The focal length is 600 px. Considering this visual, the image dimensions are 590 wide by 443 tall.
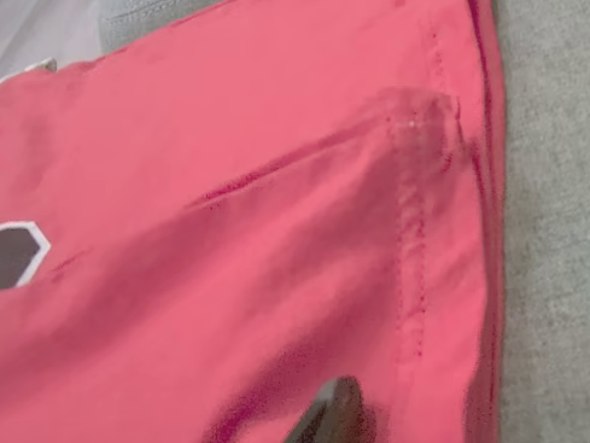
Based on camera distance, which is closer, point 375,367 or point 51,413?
point 375,367

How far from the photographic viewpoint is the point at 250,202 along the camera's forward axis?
0.444ft

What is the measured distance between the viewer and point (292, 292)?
0.388 ft

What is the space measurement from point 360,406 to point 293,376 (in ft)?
0.05

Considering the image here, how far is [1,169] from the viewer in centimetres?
27.1

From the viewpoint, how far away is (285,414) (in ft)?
0.35

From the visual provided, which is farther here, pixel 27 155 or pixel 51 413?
pixel 27 155

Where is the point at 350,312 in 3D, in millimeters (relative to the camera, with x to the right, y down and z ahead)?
(10, 16, 112)

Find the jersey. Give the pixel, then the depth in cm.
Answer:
[182,164], 19.8 cm

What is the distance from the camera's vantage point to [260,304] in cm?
12.0

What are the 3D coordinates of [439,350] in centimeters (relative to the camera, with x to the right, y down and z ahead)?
(2.4, 2.2, 10.0)

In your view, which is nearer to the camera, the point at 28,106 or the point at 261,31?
the point at 261,31

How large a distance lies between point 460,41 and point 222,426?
11.4 centimetres

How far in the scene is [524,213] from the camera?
0.401 ft

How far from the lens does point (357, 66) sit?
18.7 centimetres

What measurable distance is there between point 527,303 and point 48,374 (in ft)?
0.35

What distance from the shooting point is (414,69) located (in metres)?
0.17

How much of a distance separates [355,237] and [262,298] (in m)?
0.02
